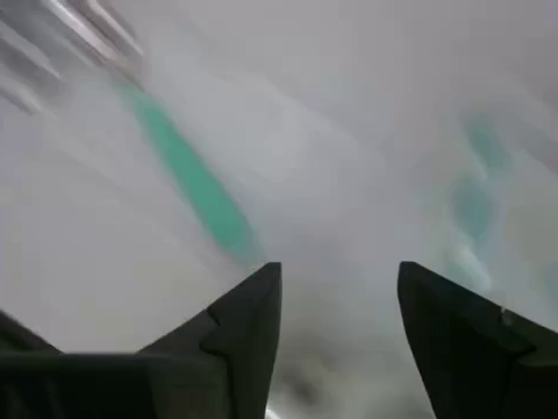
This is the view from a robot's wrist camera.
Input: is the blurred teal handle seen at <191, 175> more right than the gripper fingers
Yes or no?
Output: no
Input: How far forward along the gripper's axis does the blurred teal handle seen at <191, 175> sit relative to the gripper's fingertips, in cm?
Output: 12.3
